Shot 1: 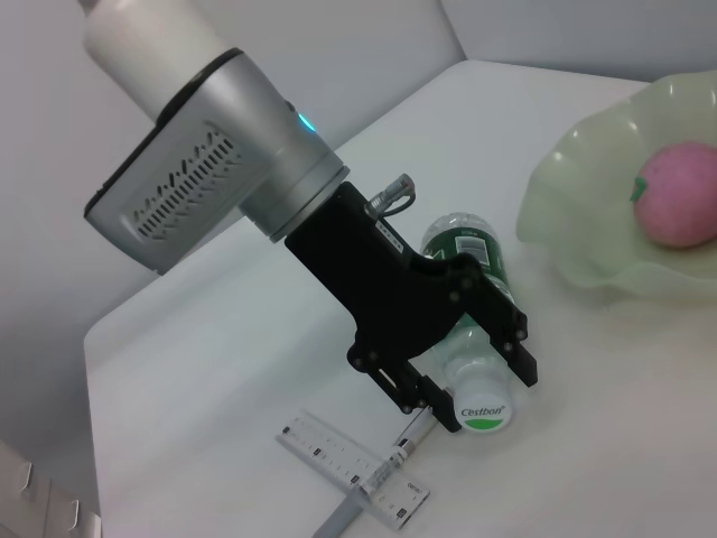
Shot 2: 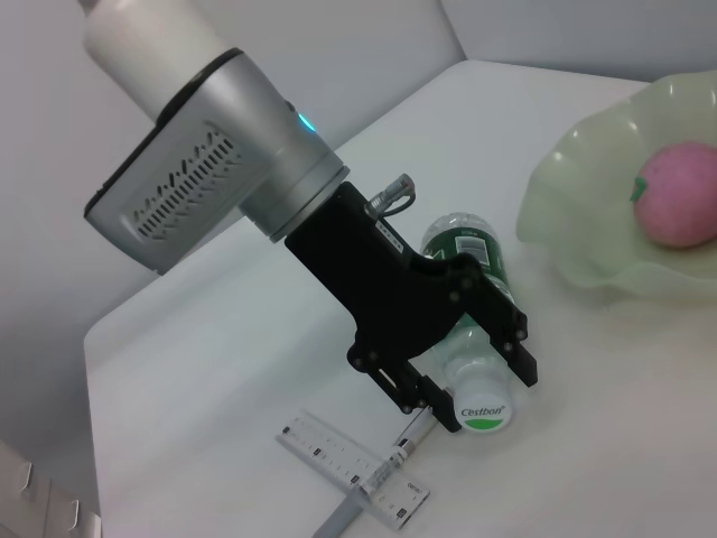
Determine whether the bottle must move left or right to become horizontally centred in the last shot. left
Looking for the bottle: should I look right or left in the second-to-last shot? right
